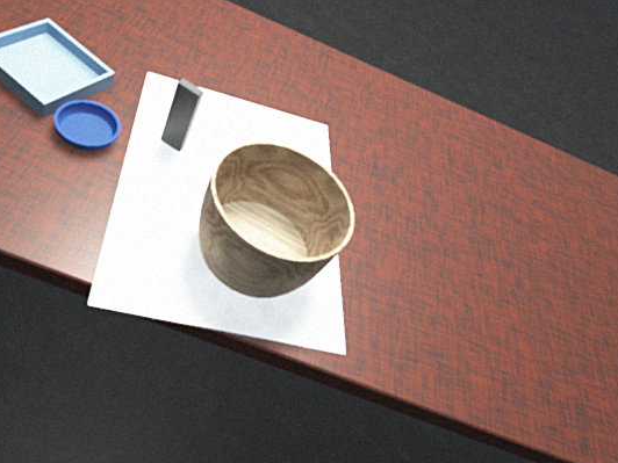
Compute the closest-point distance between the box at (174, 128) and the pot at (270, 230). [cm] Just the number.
8

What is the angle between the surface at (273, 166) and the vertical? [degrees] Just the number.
3

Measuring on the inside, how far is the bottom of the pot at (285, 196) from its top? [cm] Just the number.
9

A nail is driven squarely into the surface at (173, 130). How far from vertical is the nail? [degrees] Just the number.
90

